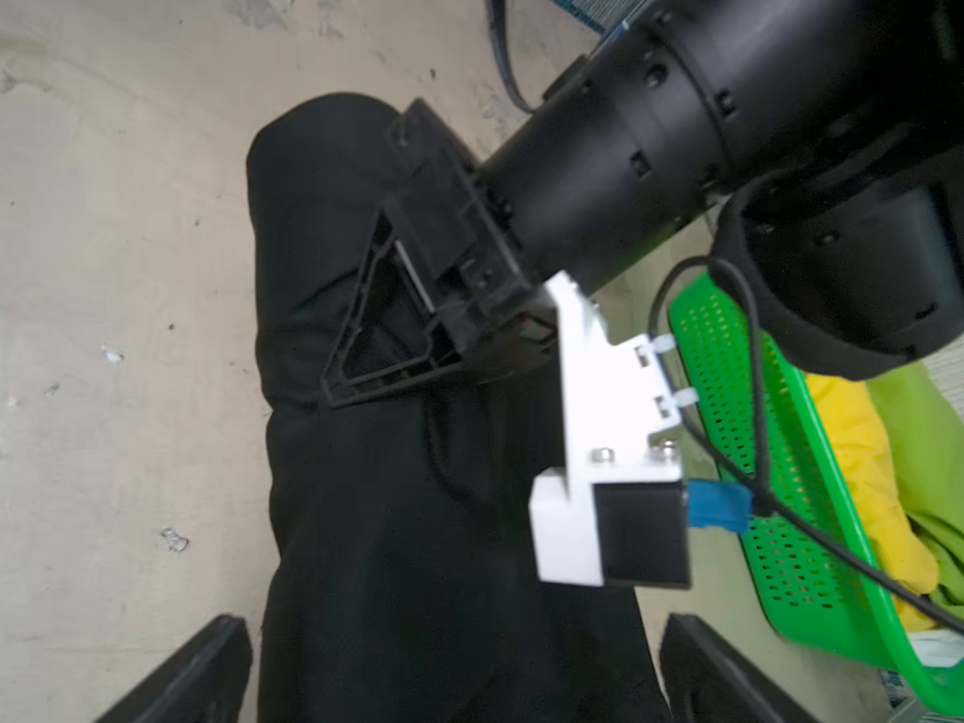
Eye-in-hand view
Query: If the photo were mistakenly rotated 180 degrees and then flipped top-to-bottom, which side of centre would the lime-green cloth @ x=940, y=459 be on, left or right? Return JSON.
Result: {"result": "left"}
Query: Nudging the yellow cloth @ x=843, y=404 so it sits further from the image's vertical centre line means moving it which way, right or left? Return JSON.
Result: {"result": "right"}
